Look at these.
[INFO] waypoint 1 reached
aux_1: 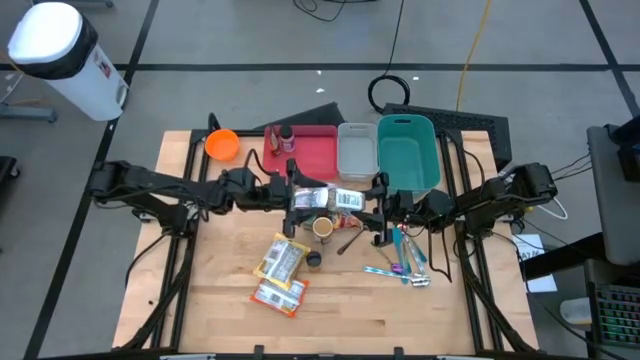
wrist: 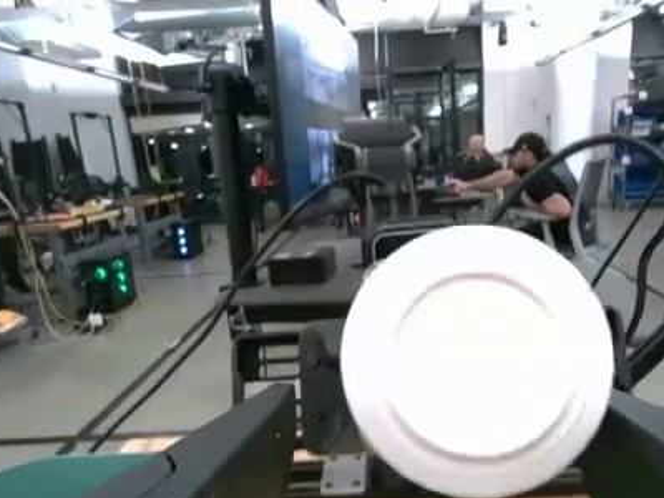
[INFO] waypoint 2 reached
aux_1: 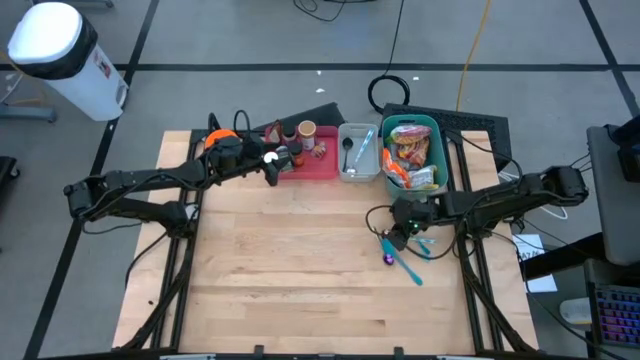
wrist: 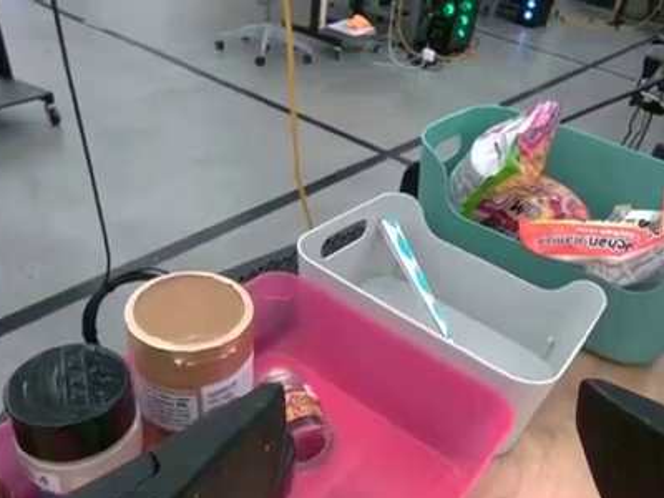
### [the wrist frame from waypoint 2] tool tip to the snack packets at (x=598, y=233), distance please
32.3 centimetres in a straight line.

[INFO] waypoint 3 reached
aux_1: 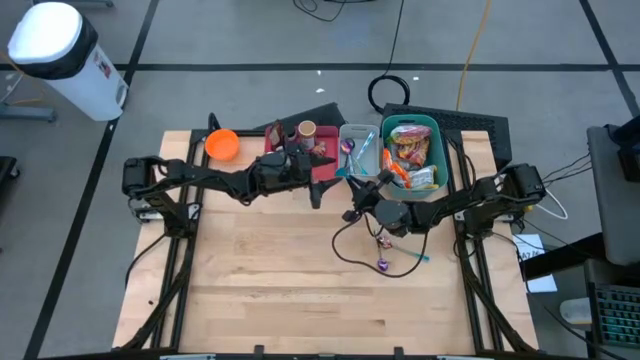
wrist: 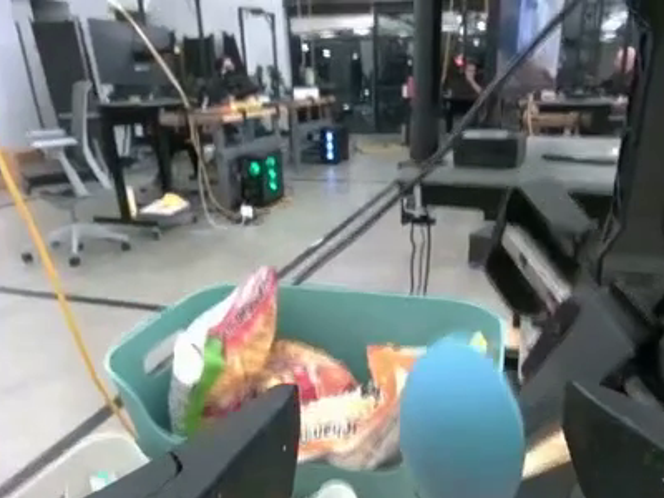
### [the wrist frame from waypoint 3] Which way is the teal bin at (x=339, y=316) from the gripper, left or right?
Left, as far as I can tell.

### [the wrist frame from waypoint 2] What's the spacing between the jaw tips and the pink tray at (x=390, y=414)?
I estimate 25.6 centimetres.

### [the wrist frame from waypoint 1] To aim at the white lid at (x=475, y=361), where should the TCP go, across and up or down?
That's 0.5 centimetres right and 1.8 centimetres up.

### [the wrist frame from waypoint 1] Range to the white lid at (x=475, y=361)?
Somewhere near 8.4 centimetres.

